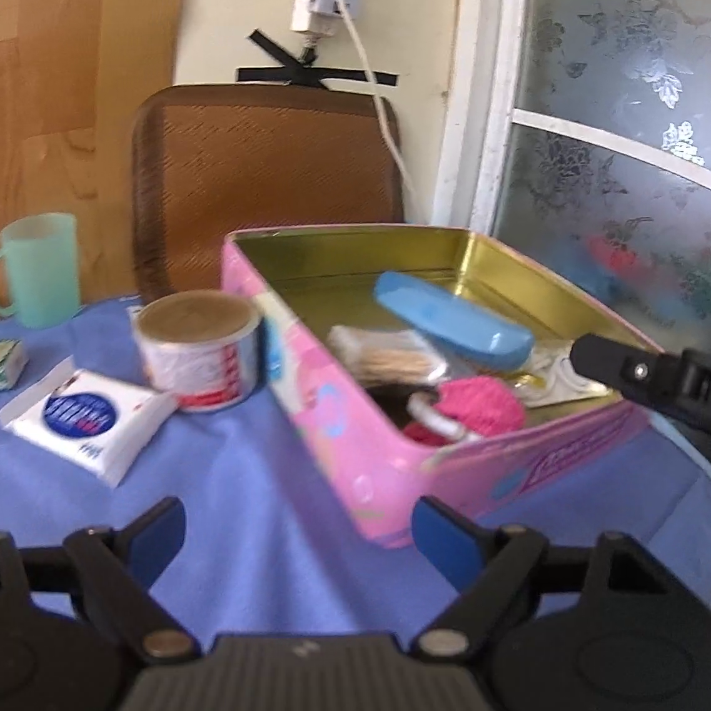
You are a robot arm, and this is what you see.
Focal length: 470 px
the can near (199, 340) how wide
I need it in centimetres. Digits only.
7.7

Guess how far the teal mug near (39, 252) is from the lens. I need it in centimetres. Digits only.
36.5

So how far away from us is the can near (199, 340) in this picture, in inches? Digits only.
10.9

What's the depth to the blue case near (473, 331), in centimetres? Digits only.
29.2

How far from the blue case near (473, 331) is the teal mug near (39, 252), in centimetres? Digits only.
37.5

